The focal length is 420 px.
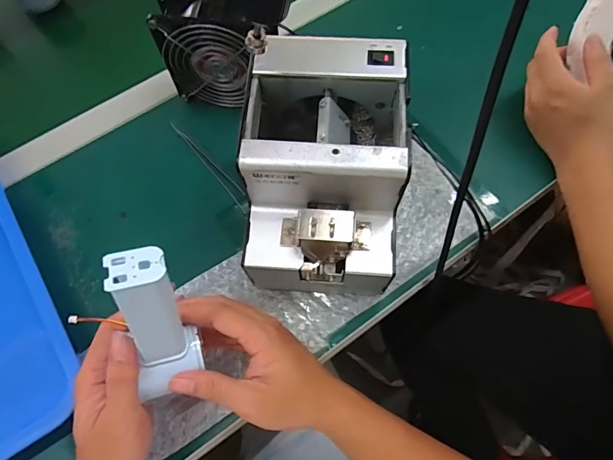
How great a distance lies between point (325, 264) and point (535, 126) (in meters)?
0.286

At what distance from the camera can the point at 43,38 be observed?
0.593m

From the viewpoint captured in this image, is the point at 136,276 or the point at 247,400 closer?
the point at 136,276

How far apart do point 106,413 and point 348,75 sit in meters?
0.300

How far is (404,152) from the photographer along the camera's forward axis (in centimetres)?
29.9

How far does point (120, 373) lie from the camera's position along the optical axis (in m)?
0.284

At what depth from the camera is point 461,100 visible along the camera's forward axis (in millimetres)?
506

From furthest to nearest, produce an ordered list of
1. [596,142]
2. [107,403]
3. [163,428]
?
[596,142] > [163,428] > [107,403]

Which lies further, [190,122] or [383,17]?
[383,17]

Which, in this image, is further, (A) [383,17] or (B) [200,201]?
(A) [383,17]

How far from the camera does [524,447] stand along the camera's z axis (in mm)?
999

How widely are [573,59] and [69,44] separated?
2.160 feet

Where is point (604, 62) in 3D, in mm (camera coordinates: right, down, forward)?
(285, -161, 402)

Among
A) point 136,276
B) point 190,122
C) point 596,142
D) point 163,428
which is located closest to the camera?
point 136,276

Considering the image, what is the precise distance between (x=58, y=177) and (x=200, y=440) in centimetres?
32.2

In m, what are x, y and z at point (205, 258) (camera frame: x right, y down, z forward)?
(-0.102, 0.028, 0.424)

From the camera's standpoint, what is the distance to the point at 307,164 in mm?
300

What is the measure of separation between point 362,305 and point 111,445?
23.2cm

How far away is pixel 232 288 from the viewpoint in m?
0.405

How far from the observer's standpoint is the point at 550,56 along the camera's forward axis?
1.380ft

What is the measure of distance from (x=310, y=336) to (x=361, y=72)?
23.6 centimetres

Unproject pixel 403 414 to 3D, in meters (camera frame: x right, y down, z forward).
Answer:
(0.241, 0.456, 1.034)

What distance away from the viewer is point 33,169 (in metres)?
0.472
